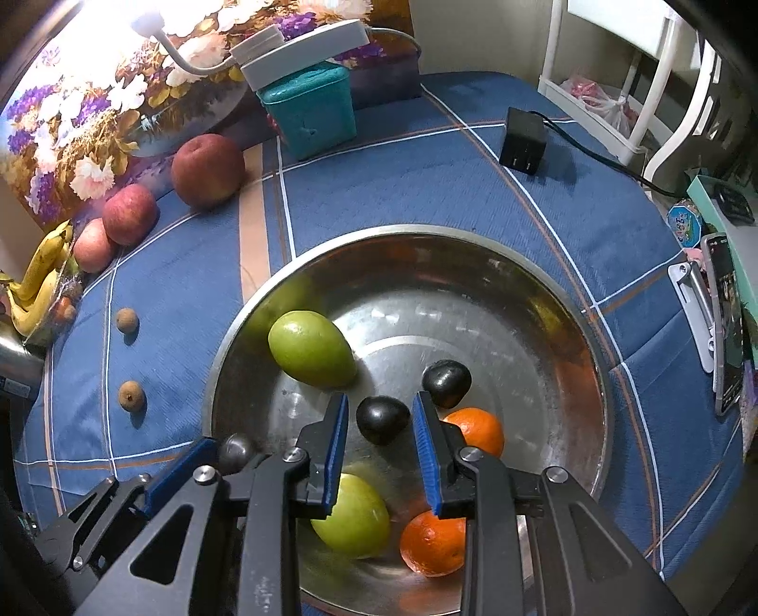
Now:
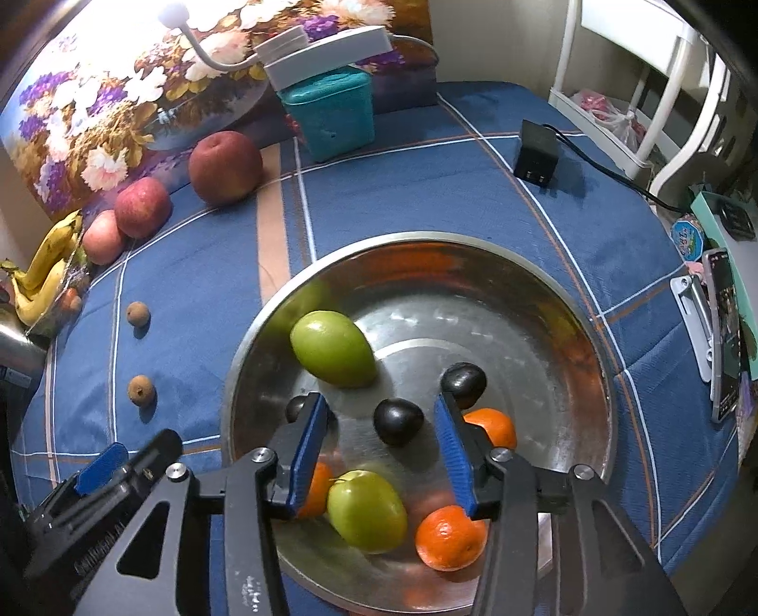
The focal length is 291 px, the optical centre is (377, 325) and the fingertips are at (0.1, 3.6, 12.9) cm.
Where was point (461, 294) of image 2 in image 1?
[445, 288]
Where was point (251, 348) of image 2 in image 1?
[230, 351]
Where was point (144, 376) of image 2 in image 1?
[133, 382]
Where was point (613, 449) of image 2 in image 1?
[609, 448]
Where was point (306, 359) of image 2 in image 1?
[282, 360]
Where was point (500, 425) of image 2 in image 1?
[483, 424]
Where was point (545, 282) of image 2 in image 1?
[533, 273]
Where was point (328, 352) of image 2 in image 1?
[304, 353]
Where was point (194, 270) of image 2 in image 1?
[180, 274]
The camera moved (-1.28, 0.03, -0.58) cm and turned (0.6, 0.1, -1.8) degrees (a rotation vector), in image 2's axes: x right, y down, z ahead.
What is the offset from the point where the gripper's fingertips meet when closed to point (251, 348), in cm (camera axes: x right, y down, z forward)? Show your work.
Same point in image 1: (230, 351)
Lens distortion: too large to triangulate
Estimated depth ≈ 16.4 cm
Right of the camera ≈ -7.6 cm
Down from the camera ≈ 1.4 cm
Offset = (right, down, depth) − fingertips = (-7.6, 1.4, 16.4) − (0.1, 3.6, 12.9) = (-7.7, -2.2, 3.5) cm
If I closed now, would that point be between the fingertips? no
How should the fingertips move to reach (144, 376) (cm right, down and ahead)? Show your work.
Same point in image 1: (133, 382)
Lens distortion: too large to triangulate
Estimated depth ≈ 18.3 cm
Right of the camera ≈ -19.6 cm
Down from the camera ≈ 4.3 cm
Offset = (right, down, depth) − fingertips = (-19.6, 4.3, 18.3) − (0.1, 3.6, 12.9) = (-19.7, 0.7, 5.4) cm
If I closed now, would that point be between the fingertips? no
